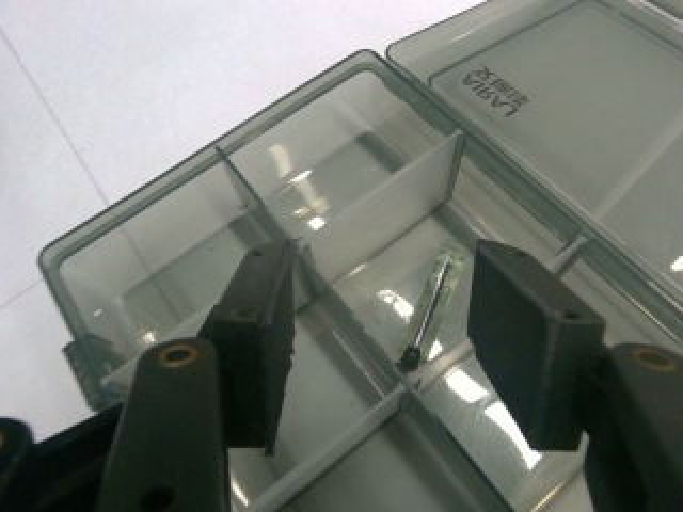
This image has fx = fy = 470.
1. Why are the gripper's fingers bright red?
The gripper's fingers are not red; they are black or dark grey.
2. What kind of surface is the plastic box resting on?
A plain white surface
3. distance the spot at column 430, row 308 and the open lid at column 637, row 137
Around 11.3 centimeters, point to point.
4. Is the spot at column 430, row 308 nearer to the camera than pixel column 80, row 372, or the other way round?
Pretty sure it's pixel column 80, row 372.
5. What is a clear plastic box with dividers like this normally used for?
It is normally used for storing and sorting small items in separate compartments.
